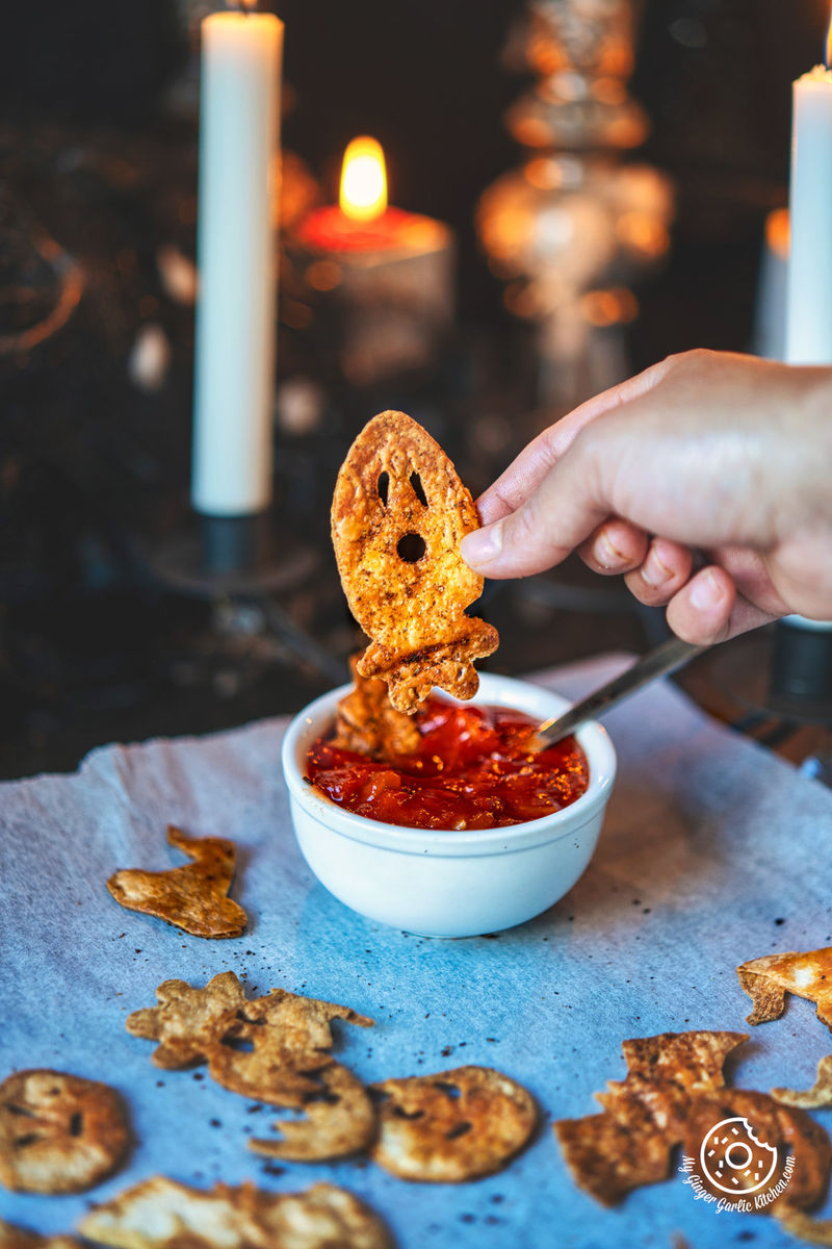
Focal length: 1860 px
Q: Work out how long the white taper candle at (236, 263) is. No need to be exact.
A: 18 cm.
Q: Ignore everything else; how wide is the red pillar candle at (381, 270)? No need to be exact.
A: 6 cm.
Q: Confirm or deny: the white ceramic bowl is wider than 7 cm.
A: Yes.
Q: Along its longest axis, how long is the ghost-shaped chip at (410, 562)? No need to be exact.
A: 9 cm.
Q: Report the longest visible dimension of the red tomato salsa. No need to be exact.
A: 9 cm.
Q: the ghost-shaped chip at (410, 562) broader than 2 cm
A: Yes.
